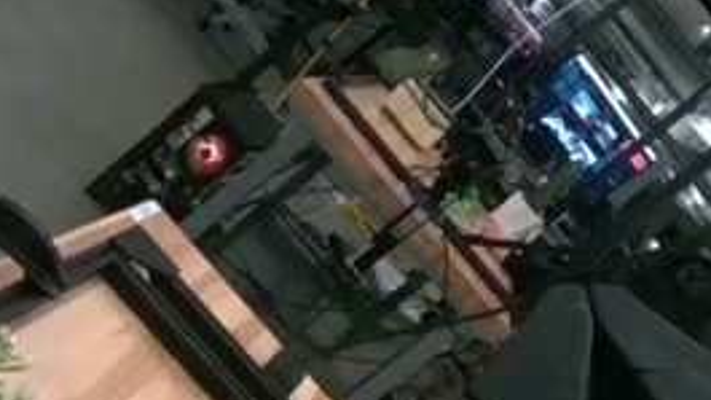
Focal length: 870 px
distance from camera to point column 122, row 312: 0.8 m
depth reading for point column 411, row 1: 4.2 m
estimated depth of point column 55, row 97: 3.3 m
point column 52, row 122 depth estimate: 3.1 m
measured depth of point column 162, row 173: 3.1 m
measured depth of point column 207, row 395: 0.8 m
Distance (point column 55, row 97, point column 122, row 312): 2.6 m
